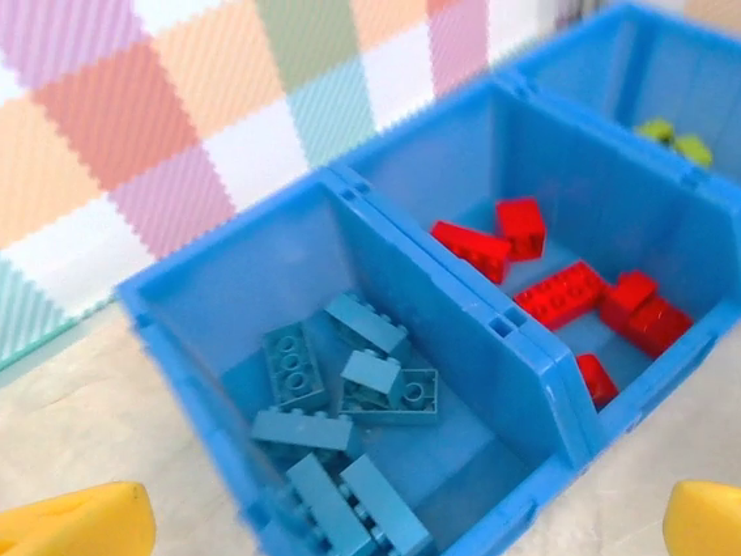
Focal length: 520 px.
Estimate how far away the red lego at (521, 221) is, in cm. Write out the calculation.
Actual size ≈ 4.8 cm
Opposite edges: (517, 199), (528, 259)
Apparent size = √((528 − 517)² + (259 − 199)²) = 61 px
Depth = focal length × actual size / apparent size = 520 × 4.8 / 61 = 40.9 cm
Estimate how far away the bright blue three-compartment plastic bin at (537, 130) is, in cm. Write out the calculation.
Actual size ≈ 24.9 cm
Opposite edges: (428, 110), (616, 438)
Apparent size = √((616 − 428)² + (438 − 110)²) = 378 px
Depth = focal length × actual size / apparent size = 520 × 24.9 / 378 = 34.3 cm
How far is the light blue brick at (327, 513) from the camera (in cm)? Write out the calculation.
Actual size ≈ 2.0 cm
Opposite edges: (315, 522), (346, 501)
Apparent size = √((346 − 315)² + (522 − 501)²) = 37 px
Depth = focal length × actual size / apparent size = 520 × 2.0 / 37 = 28.1 cm
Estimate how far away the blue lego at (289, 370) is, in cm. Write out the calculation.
Actual size ≈ 3.3 cm
Opposite edges: (271, 375), (317, 363)
Apparent size = √((317 − 271)² + (375 − 363)²) = 48 px
Depth = focal length × actual size / apparent size = 520 × 3.3 / 48 = 35.8 cm
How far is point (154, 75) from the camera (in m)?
0.381
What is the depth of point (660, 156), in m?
0.313
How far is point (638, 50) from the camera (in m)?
0.436
